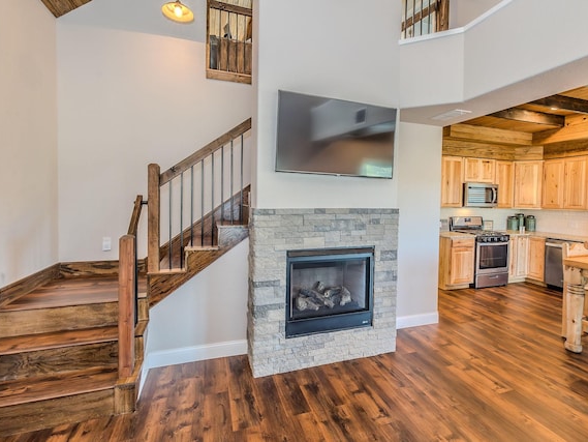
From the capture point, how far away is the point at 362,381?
2488 millimetres

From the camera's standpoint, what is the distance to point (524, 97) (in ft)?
9.22

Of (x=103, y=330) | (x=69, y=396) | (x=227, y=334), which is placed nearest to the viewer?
(x=69, y=396)

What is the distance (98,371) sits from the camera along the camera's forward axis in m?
2.21

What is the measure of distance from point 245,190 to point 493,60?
113 inches

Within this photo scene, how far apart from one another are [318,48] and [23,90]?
2650 mm

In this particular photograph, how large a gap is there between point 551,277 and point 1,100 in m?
7.61

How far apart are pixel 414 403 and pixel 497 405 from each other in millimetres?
605

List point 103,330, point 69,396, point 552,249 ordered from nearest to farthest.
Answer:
point 69,396
point 103,330
point 552,249

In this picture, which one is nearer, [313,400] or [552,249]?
[313,400]

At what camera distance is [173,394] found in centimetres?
227

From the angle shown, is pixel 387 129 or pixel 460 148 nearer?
pixel 387 129

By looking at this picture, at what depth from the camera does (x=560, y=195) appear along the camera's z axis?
536 cm

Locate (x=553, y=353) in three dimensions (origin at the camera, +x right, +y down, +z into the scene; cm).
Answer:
(260, 133, 293)

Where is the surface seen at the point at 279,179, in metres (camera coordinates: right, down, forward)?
(-0.13, -0.37, 2.61)

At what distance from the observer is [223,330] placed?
111 inches

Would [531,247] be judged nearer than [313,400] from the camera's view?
No

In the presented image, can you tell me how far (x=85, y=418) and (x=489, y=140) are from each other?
652 centimetres

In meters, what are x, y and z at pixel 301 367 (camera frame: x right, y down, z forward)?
(0.07, 1.35, 2.68)

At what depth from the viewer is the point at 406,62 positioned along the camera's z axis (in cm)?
307

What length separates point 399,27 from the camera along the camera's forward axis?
2966mm

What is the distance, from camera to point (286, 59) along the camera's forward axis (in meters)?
2.59

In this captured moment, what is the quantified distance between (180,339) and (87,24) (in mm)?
3532
